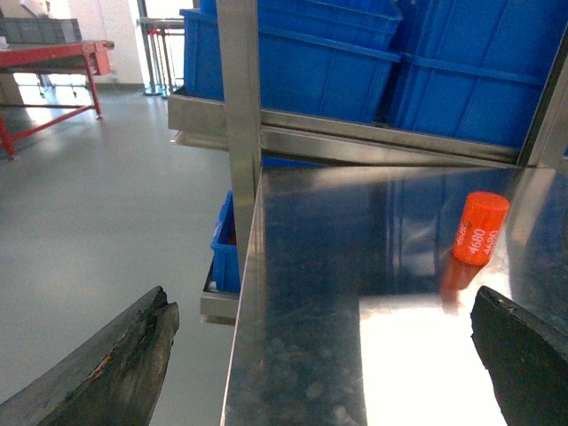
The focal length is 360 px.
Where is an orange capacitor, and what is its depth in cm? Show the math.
Location: (485, 209)
Edge pixels: (468, 262), (491, 192)
Size in the image = √((491 - 468)² + (262 - 192)²) = 74 px
True size ≈ 9.1 cm
Depth = focal length · true size / size in the image = 360 · 9.1 / 74 = 44.3 cm
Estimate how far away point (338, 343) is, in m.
0.350
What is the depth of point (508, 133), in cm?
80.0
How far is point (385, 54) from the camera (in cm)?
75.4
